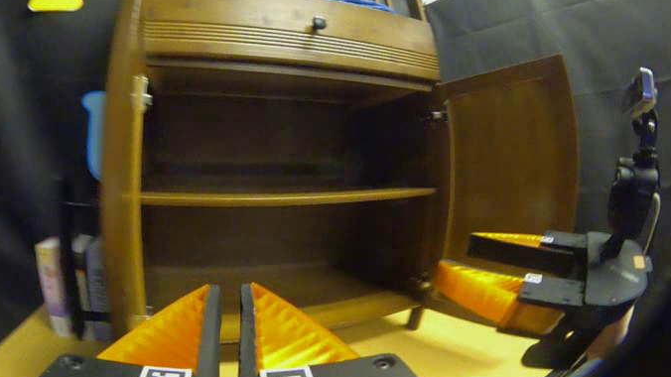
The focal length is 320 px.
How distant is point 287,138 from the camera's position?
0.870m

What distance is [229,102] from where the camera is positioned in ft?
2.551

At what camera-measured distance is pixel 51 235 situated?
2.032 ft

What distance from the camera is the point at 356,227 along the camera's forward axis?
958 millimetres

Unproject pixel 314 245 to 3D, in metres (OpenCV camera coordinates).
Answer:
(-0.057, 0.196, 0.956)

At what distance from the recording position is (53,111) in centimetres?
57.7

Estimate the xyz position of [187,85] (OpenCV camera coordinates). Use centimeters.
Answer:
(-32.8, -26.2, 62.2)

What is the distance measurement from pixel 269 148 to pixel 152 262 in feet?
1.586

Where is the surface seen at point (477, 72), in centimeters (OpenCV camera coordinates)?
(67.4, -51.9, 123.7)

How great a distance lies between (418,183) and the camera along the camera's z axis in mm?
693

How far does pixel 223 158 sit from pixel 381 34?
52.5cm

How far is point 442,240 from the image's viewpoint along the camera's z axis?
62.5 cm

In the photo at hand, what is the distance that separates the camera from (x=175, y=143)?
0.718 m

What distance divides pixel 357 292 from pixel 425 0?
178.0 cm

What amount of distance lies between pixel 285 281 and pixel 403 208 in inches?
14.51

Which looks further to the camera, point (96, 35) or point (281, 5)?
point (96, 35)

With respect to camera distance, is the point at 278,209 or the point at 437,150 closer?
the point at 437,150

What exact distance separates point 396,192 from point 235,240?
0.476 meters

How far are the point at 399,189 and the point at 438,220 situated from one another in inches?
4.42

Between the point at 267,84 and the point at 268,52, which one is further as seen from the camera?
the point at 267,84

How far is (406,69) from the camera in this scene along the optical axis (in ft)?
1.851
